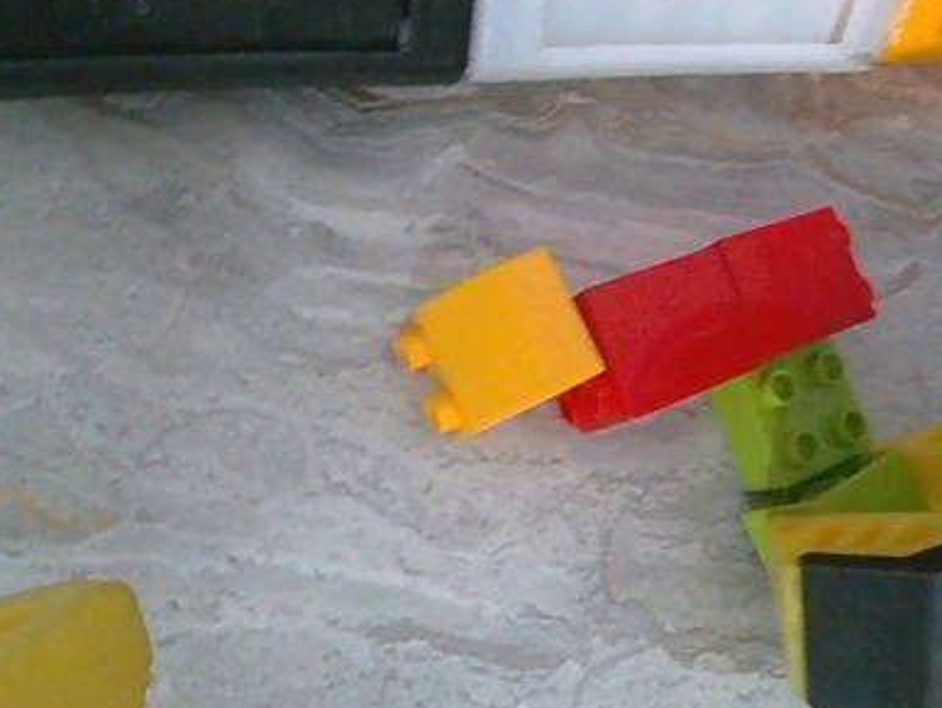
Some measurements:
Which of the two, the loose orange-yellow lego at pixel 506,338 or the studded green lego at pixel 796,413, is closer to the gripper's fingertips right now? The loose orange-yellow lego
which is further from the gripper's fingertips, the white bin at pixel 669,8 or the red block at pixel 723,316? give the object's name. The white bin
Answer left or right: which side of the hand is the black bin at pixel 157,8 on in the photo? Left
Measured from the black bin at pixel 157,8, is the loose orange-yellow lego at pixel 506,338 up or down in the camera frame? Down
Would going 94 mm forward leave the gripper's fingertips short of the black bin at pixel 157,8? Yes
